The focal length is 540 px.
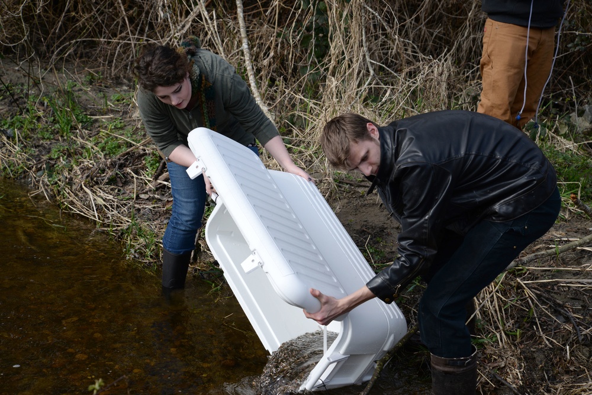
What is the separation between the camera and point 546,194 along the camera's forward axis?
2090 millimetres

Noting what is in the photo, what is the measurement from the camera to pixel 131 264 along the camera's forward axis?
384 cm

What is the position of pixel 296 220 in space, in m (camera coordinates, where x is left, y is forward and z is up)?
(0.00, 2.60, -0.11)

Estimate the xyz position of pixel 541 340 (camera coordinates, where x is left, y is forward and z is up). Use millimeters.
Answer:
(-1297, 2875, -759)

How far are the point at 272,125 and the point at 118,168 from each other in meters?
2.26

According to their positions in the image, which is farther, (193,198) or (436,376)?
(193,198)

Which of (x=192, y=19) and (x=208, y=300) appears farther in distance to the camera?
(x=192, y=19)

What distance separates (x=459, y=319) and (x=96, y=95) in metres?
4.90

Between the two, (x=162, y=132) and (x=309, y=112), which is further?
(x=309, y=112)

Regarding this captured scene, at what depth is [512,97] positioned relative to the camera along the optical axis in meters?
3.53

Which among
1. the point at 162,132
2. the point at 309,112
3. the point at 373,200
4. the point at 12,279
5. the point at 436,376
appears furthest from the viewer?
the point at 309,112

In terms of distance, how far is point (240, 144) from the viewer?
280 cm

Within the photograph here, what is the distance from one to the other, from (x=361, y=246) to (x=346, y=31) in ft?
8.19

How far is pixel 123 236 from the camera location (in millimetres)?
4137

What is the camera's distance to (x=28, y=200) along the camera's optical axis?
15.4 feet

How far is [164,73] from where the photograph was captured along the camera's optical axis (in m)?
2.51

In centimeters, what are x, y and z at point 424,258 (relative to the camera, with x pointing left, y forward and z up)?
(-48, 205, -23)

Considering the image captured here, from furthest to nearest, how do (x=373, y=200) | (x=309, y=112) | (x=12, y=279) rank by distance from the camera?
(x=309, y=112)
(x=373, y=200)
(x=12, y=279)

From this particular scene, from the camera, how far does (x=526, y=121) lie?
3.82 meters

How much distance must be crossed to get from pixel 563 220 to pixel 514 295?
931mm

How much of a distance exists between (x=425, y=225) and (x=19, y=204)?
12.6ft

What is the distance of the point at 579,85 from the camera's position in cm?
540

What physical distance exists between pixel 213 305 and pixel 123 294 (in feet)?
1.88
